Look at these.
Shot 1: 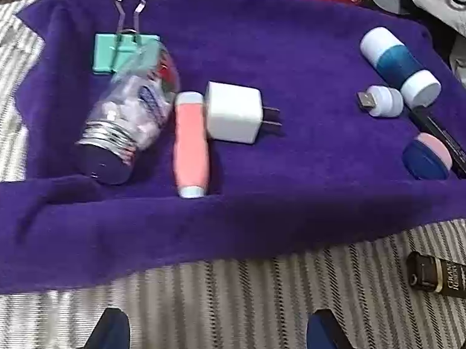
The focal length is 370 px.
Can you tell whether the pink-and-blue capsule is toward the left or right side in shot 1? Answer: right
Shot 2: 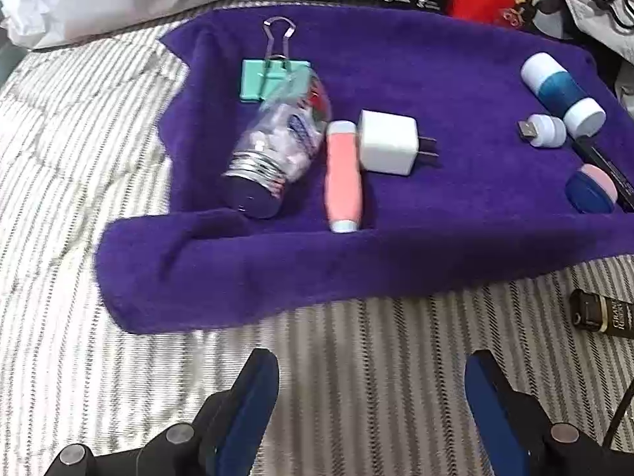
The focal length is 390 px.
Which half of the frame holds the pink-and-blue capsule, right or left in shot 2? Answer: right
